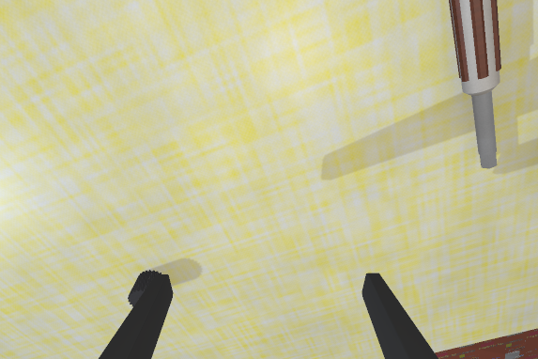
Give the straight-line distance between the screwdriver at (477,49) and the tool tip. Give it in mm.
The screwdriver at (477,49) lies roughly 152 millimeters from the fingertips.
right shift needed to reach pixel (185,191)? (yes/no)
no
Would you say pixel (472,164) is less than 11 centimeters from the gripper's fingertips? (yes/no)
no
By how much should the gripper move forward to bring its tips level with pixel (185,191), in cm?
The along-axis distance from the fingertips to pixel (185,191) works out to 5.8 centimeters.
